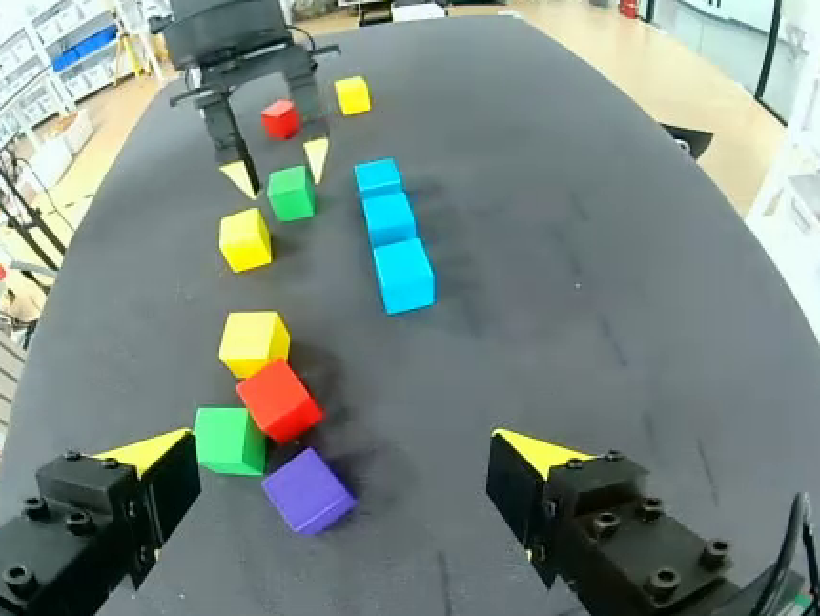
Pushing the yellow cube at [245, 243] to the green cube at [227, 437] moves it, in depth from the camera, closer
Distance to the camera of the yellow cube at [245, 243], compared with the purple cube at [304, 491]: farther.
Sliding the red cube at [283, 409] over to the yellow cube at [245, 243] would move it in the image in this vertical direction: up.
